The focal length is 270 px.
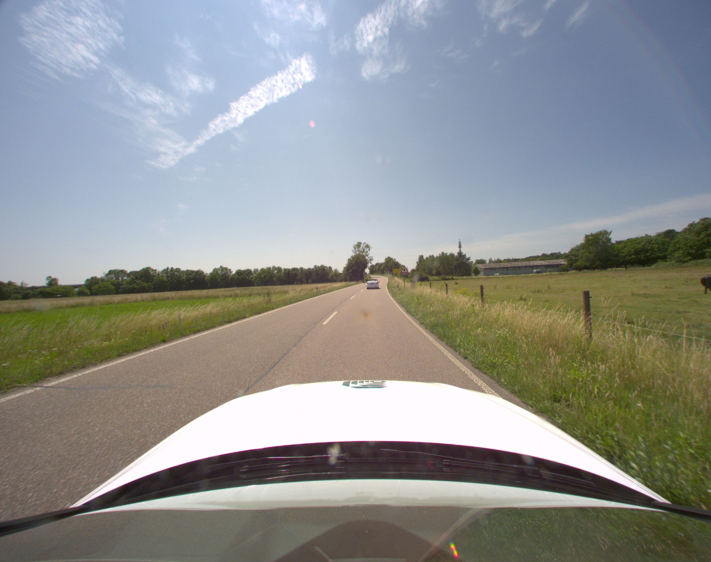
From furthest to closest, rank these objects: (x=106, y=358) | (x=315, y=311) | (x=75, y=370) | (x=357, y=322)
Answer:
(x=315, y=311) > (x=357, y=322) > (x=106, y=358) > (x=75, y=370)

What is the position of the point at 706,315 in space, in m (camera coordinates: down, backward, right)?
(1.45, -10.91, 14.18)

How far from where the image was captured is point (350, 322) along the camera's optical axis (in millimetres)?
9621

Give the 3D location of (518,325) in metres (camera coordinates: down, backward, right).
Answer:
(1.16, -6.78, 4.04)

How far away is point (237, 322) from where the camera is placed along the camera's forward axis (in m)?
10.1

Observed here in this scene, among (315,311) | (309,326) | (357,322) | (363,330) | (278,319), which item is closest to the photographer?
(363,330)

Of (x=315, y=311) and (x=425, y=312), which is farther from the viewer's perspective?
(x=315, y=311)

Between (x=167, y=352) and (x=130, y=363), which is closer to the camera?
(x=130, y=363)

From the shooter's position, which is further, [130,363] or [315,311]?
[315,311]

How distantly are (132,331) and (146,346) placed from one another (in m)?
1.90

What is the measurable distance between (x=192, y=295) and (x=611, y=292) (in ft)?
176

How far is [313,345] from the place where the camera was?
6.33 m

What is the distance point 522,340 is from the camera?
19.5ft

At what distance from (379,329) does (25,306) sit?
54.3 metres

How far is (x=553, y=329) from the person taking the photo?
564cm

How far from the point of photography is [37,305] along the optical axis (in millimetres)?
36032

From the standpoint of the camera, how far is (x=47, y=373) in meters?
4.40

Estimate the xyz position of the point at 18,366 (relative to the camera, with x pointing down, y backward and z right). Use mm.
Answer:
(1725, -5364, -6899)

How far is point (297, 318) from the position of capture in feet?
35.8

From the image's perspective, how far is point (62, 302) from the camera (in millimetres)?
39614

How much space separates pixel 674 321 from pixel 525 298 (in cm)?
943

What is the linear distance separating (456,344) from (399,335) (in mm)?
1793

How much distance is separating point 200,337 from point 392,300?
533 inches
